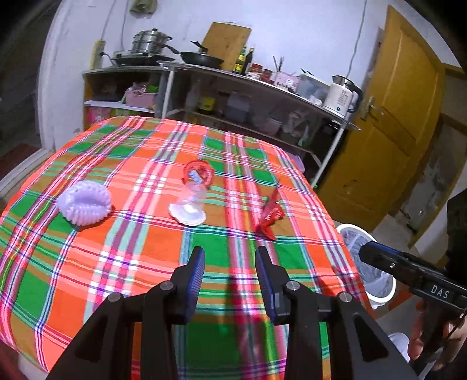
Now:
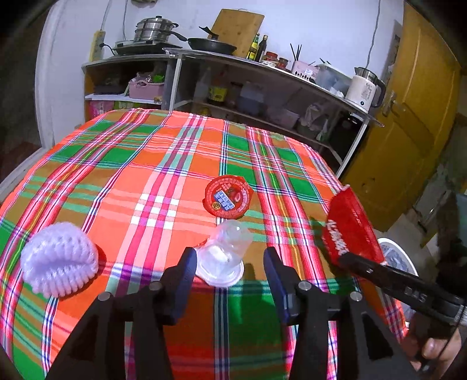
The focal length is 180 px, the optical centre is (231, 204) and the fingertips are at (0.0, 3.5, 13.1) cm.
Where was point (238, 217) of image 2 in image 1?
[204, 189]
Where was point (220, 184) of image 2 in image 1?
[193, 165]
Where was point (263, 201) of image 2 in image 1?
[226, 182]
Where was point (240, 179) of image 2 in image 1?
[206, 162]
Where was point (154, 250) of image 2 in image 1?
[147, 204]
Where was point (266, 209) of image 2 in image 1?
[227, 187]
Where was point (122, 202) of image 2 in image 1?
[127, 178]
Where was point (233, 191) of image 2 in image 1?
[201, 170]
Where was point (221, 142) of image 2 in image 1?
[201, 143]
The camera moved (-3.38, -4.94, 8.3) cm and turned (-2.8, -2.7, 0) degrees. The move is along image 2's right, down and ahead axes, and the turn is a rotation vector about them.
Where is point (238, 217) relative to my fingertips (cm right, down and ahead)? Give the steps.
Match in image 1: (204, 189)
Lens distortion: small
With the camera's turn undone = (204, 189) rotated by (2.8, 2.7, 0) degrees = (213, 180)
Parallax in y = 180 - 217 = -37 px
Pixels from centre = 180 - 204 = -24 px
Depth = (focal length × move down - pixels from centre × move ahead) / parallax = (180 × (-4.94) - (-24) × 8.3) / (-37) = (-889.2 - (-199.2)) / (-37) = -690 / (-37) = 18.6 cm
Right of the camera = (x - centre x) × depth / focal length = (238 - 231) × 18.6 / 180 = 0.7 cm
Down from the camera = (y - centre y) × depth / focal length = (217 - 204) × 18.6 / 180 = 1.3 cm
Offset = (right, down, depth) - fingertips = (0.7, 1.3, 18.6) - (0.0, 3.5, 13.1) = (0.7, -2.2, 5.5) cm
If I closed now, would that point be between the fingertips? no
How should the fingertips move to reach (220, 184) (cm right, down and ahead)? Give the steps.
Match in image 1: (193, 165)
Lens distortion: small
With the camera's turn undone = (193, 165) rotated by (2.8, 2.7, 0) degrees = (201, 156)
Parallax in y = 156 - 184 = -28 px
Pixels from centre = 156 - 204 = -48 px
Depth = (focal length × move down - pixels from centre × move ahead) / parallax = (180 × (-4.94) - (-48) × 8.3) / (-28) = (-889.2 - (-398.4)) / (-28) = -490.8 / (-28) = 17.5 cm
Right of the camera = (x - centre x) × depth / focal length = (220 - 231) × 17.5 / 180 = -1.1 cm
Down from the camera = (y - centre y) × depth / focal length = (184 - 204) × 17.5 / 180 = -1.9 cm
Offset = (right, down, depth) - fingertips = (-1.1, -1.9, 17.5) - (0.0, 3.5, 13.1) = (-1.1, -5.4, 4.4) cm
If I closed now, would that point be between the fingertips? no
